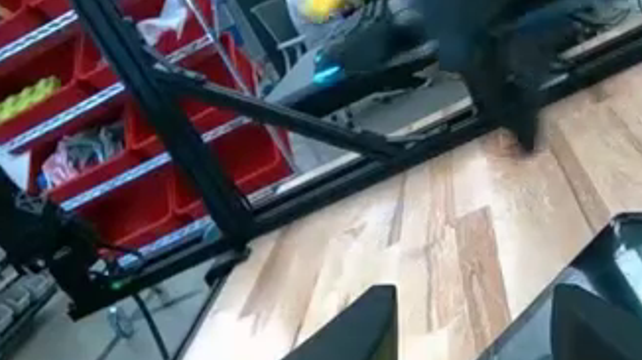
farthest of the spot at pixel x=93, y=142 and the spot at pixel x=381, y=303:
The spot at pixel x=93, y=142
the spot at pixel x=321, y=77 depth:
1113 millimetres
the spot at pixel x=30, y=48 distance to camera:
3179 millimetres
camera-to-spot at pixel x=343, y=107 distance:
1104 millimetres
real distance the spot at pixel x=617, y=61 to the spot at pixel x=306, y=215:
410 millimetres
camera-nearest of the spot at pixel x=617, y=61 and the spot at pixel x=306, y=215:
The spot at pixel x=617, y=61
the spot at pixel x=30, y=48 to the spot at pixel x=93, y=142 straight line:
497 millimetres
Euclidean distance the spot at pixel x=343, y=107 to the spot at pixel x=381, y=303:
1019 millimetres
